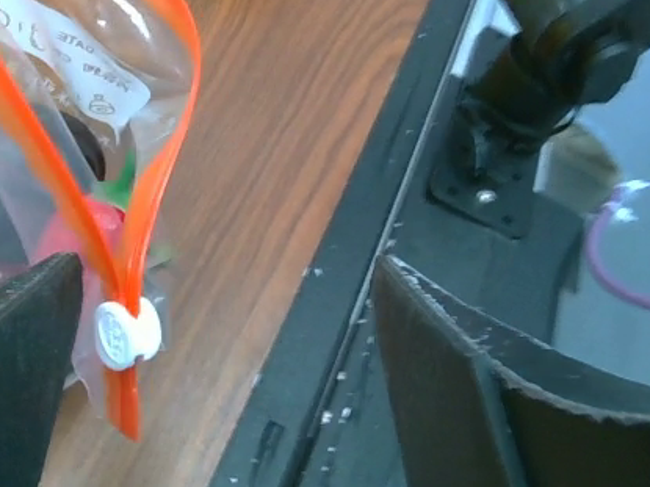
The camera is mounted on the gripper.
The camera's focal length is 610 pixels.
**what depth is the white label near [105, 93] at
Reply in plain English.**
Depth: 19.8 centimetres.

**what sideways move puts the gripper in line with the white label near [105, 93]? Reply in plain English.**
It's 4.1 centimetres to the left.

